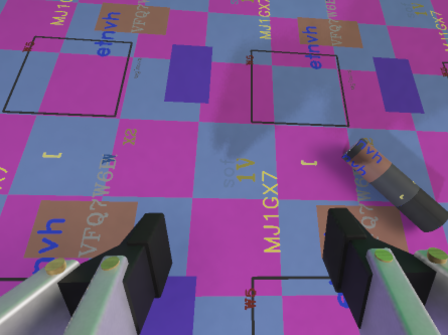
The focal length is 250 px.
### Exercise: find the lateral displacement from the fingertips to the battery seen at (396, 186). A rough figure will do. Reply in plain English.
9cm to the right, approximately.

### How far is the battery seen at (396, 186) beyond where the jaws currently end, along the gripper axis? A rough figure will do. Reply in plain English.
5cm from the fingertips.

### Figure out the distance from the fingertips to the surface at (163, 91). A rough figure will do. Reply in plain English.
13cm in a straight line.

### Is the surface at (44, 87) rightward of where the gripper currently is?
nope

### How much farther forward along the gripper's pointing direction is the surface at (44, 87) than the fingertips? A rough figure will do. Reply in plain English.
10cm more.

